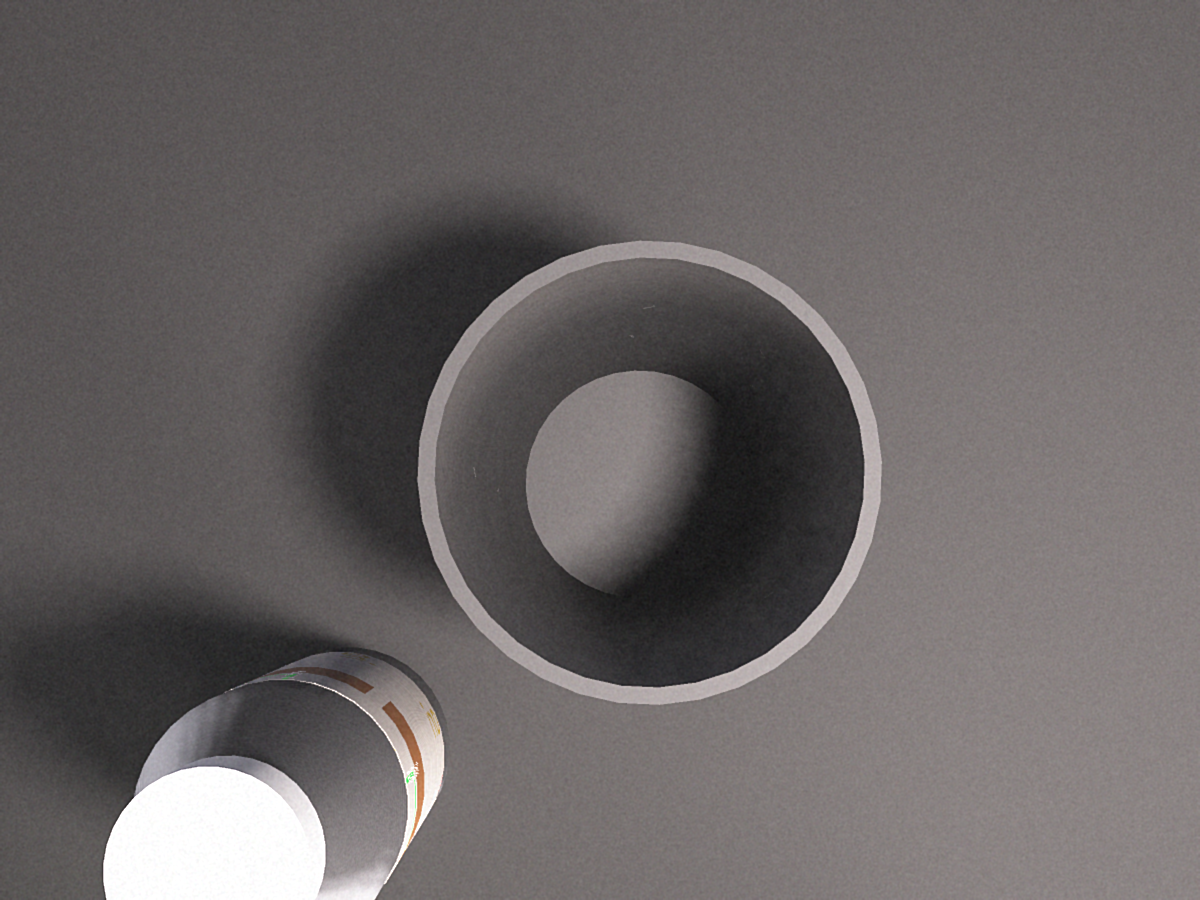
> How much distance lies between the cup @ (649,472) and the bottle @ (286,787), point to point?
15.2 cm
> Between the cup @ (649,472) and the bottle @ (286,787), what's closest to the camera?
The bottle.
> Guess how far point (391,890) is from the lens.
Roughly 39.3 cm.
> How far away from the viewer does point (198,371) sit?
Somewhere near 39.8 cm.
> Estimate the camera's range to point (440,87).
40.1 cm or so.
